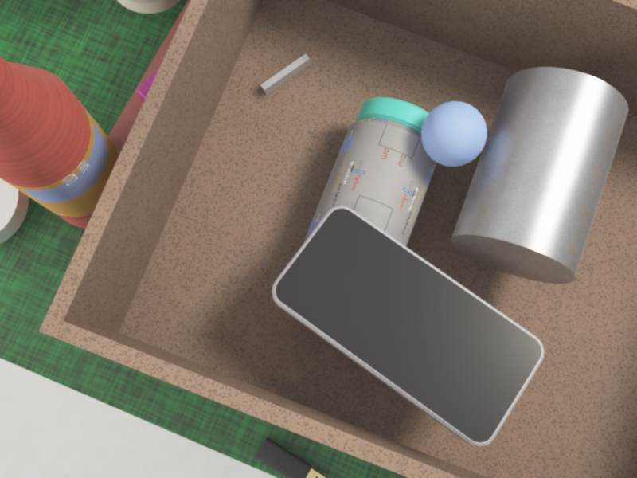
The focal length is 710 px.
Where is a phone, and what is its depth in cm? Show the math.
Location: (409, 325)
Edges: (302, 246), (516, 400)
Span in the image = sqrt((516 - 302)^2 + (400 - 246)^2) = 264 px
Actual span ≈ 15.1 cm
Depth = focal length * actual span / span in the image = 710 * 15.1 / 264 = 40.6 cm
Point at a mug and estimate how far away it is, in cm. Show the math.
Location: (541, 174)
Edges: (508, 273), (575, 71)
Span in the image = sqrt((575 - 508)^2 + (273 - 71)^2) = 213 px
Actual span ≈ 13.1 cm
Depth = focal length * actual span / span in the image = 710 * 13.1 / 213 = 43.7 cm
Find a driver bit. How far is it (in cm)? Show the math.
Location: (285, 74)
Edges: (261, 90), (308, 57)
Span in the image = sqrt((308 - 261)^2 + (90 - 57)^2) = 57 px
Actual span ≈ 4.3 cm
Depth = focal length * actual span / span in the image = 710 * 4.3 / 57 = 53.6 cm
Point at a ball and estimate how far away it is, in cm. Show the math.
Location: (454, 134)
Edges: (421, 133), (486, 133)
Span in the image = 486 - 421 = 65 px
Actual span ≈ 3.8 cm
Depth = focal length * actual span / span in the image = 710 * 3.8 / 65 = 41.5 cm
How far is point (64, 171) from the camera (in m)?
0.38
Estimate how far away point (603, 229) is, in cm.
50.5
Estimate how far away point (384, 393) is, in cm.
47.9
